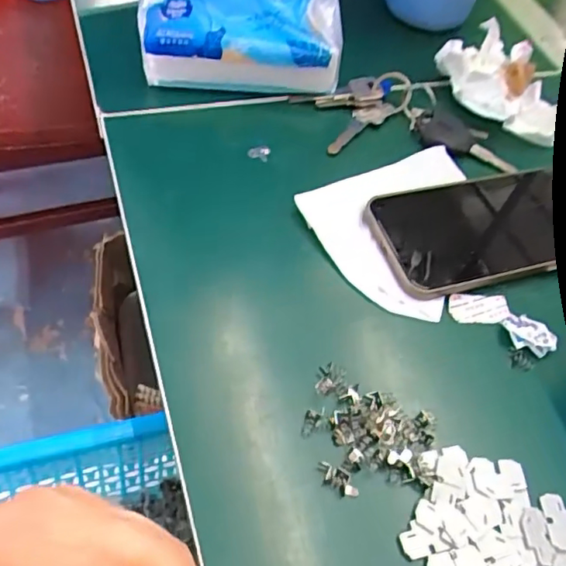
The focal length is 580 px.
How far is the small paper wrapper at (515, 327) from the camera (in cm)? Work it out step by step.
Edge pixels: (449, 297), (557, 347)
True size ≈ 7.1 cm
Size in the image = √((557 − 449)² + (347 − 297)²) = 119 px
Distance = focal length × true size ÷ size in the image = 580 × 7.1 ÷ 119 = 34.6 cm
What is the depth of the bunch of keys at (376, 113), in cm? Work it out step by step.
Edge pixels: (288, 98), (516, 171)
True size ≈ 17.8 cm
Size in the image = √((516 − 288)² + (171 − 98)²) = 239 px
Distance = focal length × true size ÷ size in the image = 580 × 17.8 ÷ 239 = 43.2 cm
